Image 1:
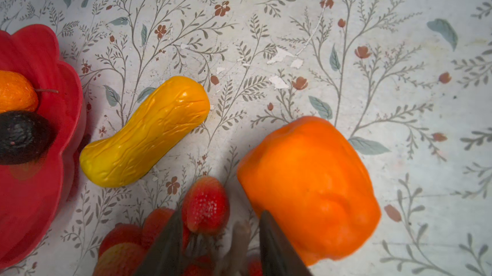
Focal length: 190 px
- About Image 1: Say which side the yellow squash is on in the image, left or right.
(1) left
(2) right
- (1) left
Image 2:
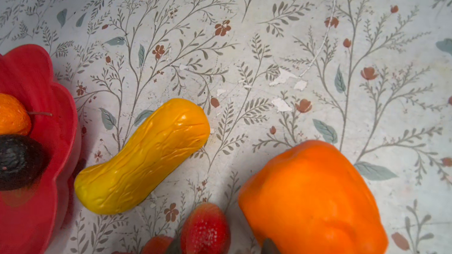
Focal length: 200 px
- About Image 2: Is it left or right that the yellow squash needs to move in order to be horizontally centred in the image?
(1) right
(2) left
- (1) right
